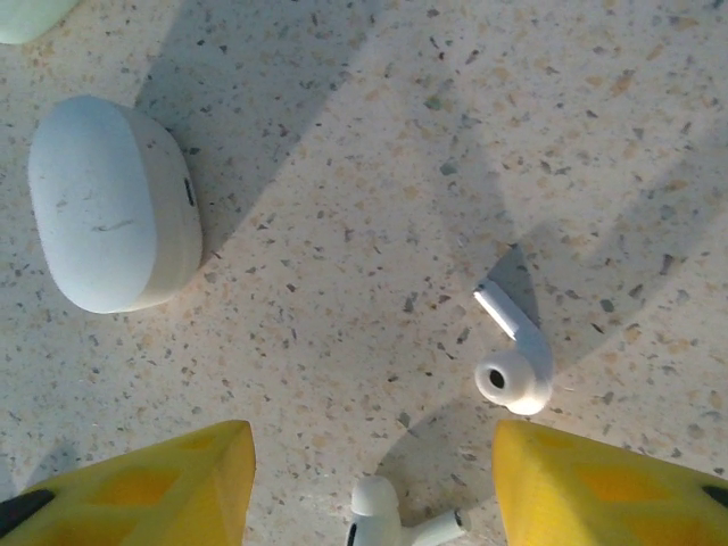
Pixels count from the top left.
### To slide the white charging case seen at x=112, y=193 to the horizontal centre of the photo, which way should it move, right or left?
Right

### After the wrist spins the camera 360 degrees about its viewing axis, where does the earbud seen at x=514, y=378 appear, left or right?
Right

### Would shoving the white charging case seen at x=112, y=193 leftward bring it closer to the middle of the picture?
No

